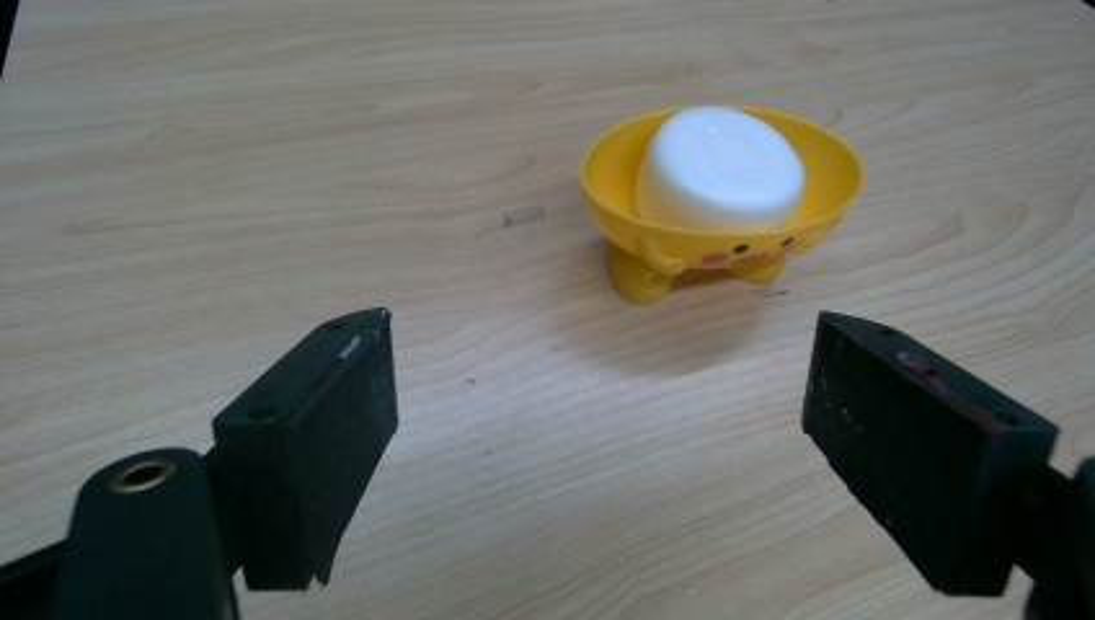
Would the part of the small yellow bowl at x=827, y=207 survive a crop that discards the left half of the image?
yes

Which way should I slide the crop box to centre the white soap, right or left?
right

